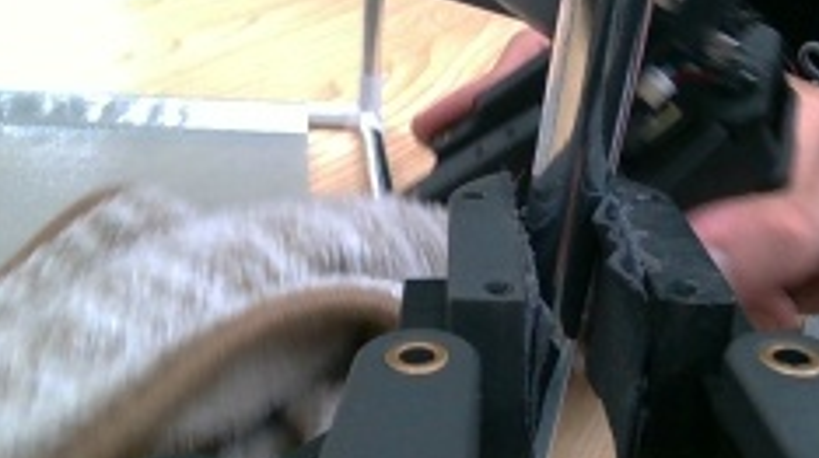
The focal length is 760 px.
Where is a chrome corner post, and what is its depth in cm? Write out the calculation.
Location: (610, 19)
Opposite edges: (553, 55), (635, 73)
Size in the image = sqrt((635 - 553)^2 + (73 - 55)^2) = 84 px
Actual size ≈ 1.1 cm
Distance = focal length * actual size / size in the image = 760 * 1.1 / 84 = 10.0 cm
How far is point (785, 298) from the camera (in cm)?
22.0
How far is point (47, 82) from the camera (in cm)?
35.9
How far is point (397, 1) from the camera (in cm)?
54.7
